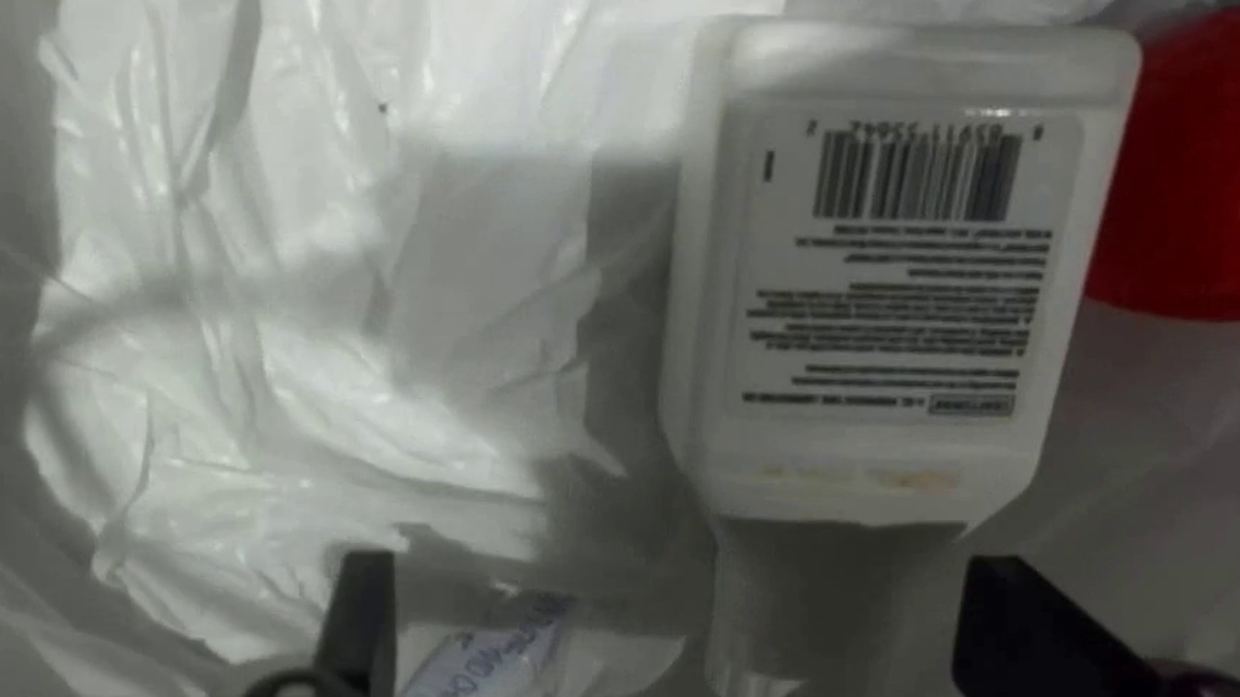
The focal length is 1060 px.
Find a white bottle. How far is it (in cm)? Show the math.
Location: (879, 297)
Opposite edges: (875, 524), (918, 29)
Apparent size = sqrt((918 - 875)^2 + (524 - 29)^2) = 497 px
Real size ≈ 7.1 cm
Distance = focal length * real size / apparent size = 1060 * 7.1 / 497 = 15.1 cm
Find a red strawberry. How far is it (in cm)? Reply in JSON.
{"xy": [1239, 182], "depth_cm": 14.2}
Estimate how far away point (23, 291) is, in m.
0.180
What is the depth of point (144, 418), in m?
0.188
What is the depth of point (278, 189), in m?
0.174
